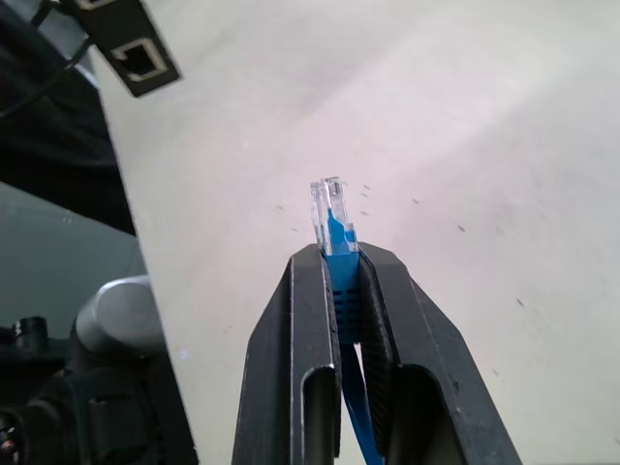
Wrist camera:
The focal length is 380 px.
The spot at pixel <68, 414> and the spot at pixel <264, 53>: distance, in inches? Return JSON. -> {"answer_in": 13.2}
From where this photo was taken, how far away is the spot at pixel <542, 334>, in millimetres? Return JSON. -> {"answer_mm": 144}
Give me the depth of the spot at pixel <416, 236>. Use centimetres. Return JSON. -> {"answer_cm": 17.8}
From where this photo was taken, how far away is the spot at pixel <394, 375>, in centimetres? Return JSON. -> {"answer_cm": 6.1}
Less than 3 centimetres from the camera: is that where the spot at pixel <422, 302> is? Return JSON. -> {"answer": false}
